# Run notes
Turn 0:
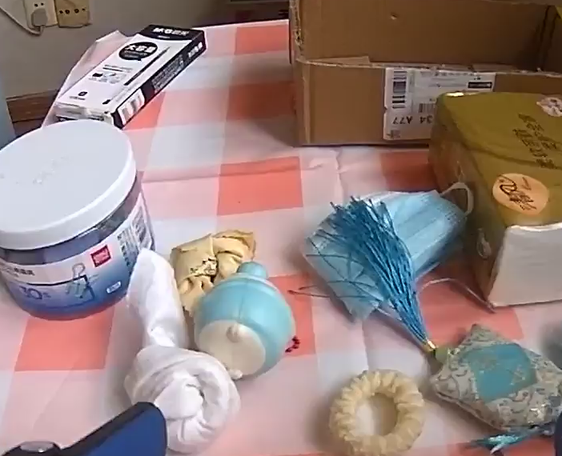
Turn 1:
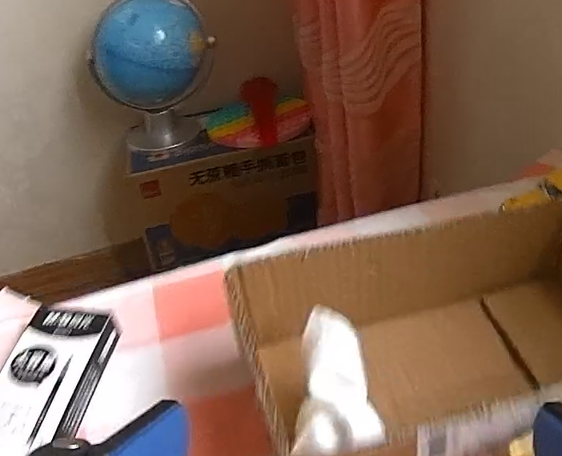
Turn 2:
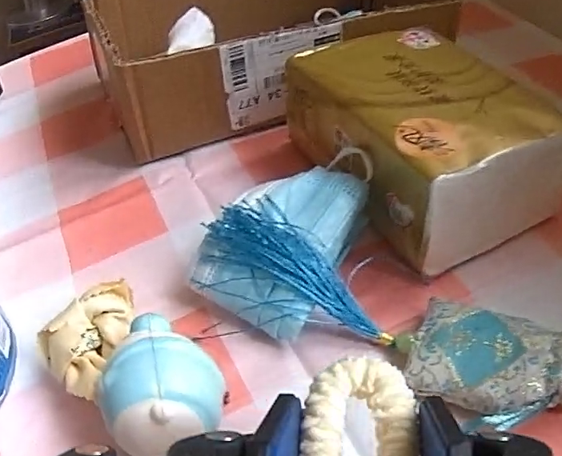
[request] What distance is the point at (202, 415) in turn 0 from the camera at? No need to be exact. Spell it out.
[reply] Twenty-five centimetres.
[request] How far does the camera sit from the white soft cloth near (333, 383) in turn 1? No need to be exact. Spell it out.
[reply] Twenty-nine centimetres.
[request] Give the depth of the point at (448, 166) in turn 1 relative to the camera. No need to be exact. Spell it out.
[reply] Eighty-five centimetres.
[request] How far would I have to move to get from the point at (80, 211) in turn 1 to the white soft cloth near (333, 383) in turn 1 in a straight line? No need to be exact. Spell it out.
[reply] One hundred nine centimetres.
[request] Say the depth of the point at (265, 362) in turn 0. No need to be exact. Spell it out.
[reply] Twenty-seven centimetres.
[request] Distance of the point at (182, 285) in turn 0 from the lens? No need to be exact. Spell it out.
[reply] Thirty-one centimetres.
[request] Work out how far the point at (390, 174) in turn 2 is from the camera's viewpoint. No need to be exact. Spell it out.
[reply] Twenty-six centimetres.
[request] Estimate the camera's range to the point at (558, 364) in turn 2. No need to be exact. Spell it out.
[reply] Twenty centimetres.
